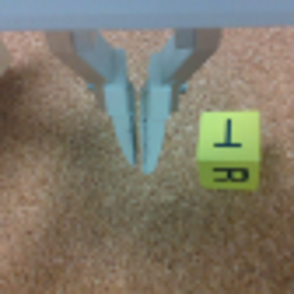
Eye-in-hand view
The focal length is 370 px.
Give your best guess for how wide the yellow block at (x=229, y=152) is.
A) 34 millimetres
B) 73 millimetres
A
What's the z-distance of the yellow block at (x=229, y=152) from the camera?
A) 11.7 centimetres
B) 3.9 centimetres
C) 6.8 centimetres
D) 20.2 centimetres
D
